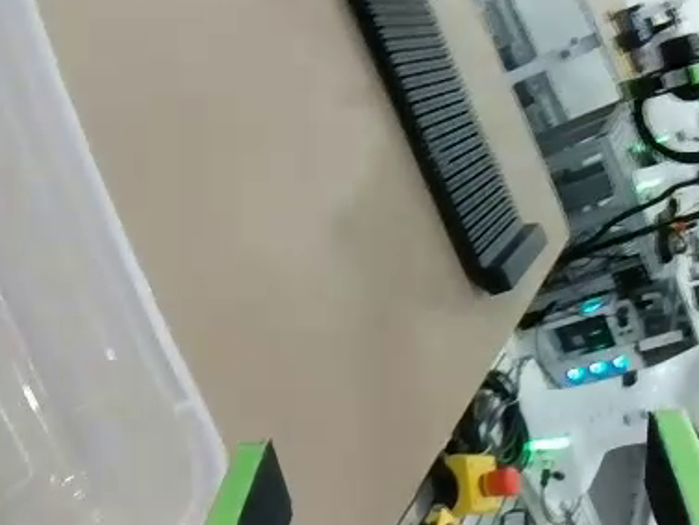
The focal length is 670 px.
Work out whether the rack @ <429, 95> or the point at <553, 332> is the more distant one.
The point at <553, 332>.
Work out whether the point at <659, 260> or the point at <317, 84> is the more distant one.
The point at <659, 260>.
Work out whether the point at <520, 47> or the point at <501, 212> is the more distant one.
The point at <520, 47>.
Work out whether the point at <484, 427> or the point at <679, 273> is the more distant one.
The point at <679, 273>.
